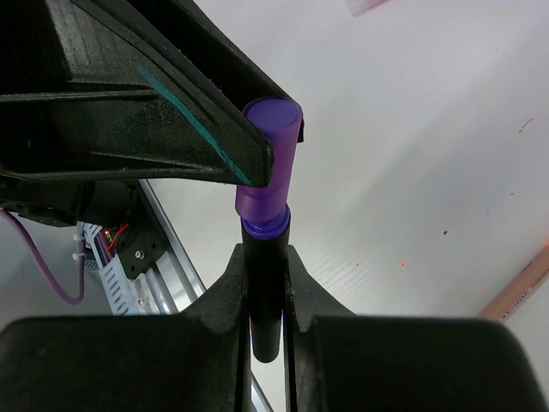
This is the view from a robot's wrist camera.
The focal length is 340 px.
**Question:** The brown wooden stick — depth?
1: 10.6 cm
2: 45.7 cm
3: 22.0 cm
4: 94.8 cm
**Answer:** 3: 22.0 cm

